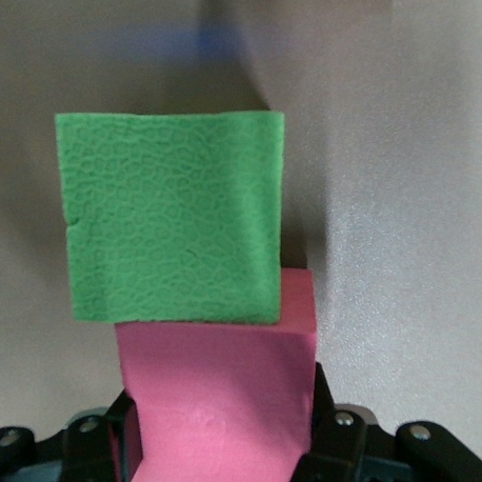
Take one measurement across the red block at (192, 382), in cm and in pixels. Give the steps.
Actual size ≈ 5.6 cm
Edges: (125, 388), (315, 372)
Size in the image = √((315 − 125)² + (388 − 372)²) = 191 px
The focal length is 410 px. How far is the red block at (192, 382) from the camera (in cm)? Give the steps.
Distance from the camera = focal length × actual size / size in the image = 410 × 5.6 / 191 = 12.0 cm
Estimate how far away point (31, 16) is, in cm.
15.5
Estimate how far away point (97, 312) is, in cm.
11.6
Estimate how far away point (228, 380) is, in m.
0.115
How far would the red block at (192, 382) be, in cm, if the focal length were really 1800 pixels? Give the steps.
Distance from the camera = focal length × actual size / size in the image = 1800 × 5.6 / 191 = 52.8 cm
